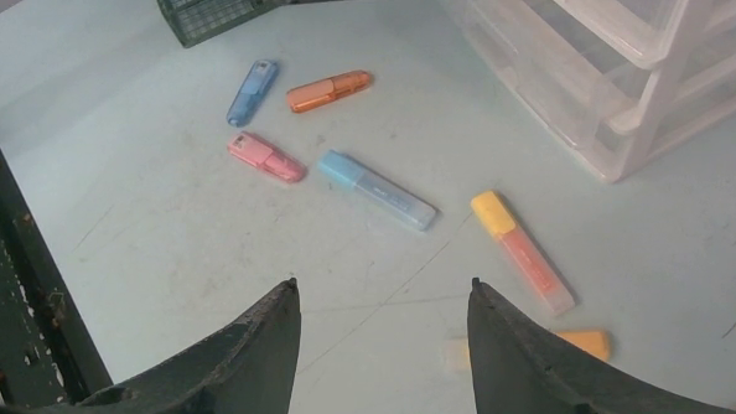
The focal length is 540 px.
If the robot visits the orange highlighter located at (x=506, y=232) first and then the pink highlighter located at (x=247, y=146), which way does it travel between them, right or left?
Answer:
left
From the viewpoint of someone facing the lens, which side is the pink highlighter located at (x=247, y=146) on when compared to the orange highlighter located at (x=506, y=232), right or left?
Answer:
right
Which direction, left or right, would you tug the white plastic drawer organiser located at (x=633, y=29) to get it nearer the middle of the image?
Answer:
left
